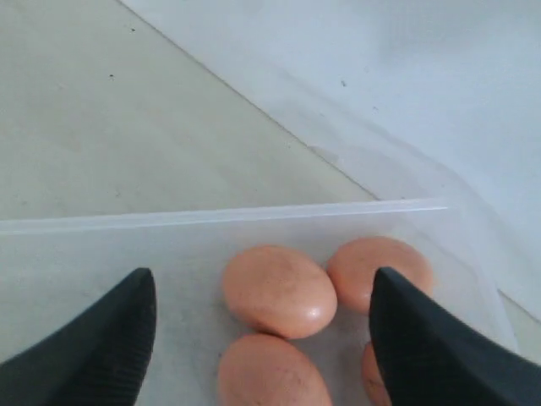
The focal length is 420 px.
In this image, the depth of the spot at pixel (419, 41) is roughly 0.197m.
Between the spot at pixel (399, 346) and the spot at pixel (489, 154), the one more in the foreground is the spot at pixel (399, 346).
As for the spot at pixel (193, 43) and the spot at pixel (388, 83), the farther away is the spot at pixel (193, 43).
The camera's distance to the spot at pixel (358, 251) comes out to 0.217m.
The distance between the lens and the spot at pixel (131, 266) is 0.228m.
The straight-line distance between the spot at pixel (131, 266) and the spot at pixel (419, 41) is 0.186m.
